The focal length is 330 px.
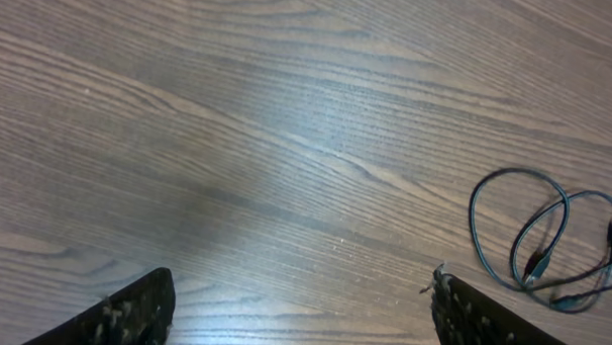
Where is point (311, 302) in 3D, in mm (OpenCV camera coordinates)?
(6, 135, 342)

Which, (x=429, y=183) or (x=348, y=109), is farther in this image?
(x=429, y=183)

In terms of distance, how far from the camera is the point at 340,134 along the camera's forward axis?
0.326 m

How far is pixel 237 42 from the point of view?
0.979 ft

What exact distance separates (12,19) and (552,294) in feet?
2.039

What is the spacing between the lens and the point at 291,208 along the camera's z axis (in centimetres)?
32.6

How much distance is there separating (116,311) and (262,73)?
10.48 inches

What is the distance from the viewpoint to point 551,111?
1.203 ft

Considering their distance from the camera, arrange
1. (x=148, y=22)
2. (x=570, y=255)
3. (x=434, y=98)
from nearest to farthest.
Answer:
(x=148, y=22) → (x=434, y=98) → (x=570, y=255)

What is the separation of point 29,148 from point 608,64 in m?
0.601

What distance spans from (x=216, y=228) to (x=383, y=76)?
0.221m

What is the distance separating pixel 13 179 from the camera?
0.279 m

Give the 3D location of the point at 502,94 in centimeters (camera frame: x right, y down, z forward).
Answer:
(21.4, -8.5, 35.3)

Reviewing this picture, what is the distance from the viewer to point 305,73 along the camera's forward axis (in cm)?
31.2

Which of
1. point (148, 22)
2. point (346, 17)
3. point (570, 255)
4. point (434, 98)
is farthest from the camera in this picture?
point (570, 255)

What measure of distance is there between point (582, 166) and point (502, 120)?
125mm

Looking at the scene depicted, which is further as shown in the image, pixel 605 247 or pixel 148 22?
pixel 605 247

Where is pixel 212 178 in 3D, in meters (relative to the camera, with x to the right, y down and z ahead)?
(-0.088, 0.006, 0.309)

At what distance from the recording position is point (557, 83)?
1.193 feet

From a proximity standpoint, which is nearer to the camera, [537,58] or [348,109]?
[348,109]

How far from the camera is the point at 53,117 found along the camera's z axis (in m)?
0.279

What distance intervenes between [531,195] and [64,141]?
1.583ft

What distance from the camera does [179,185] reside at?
30.4cm
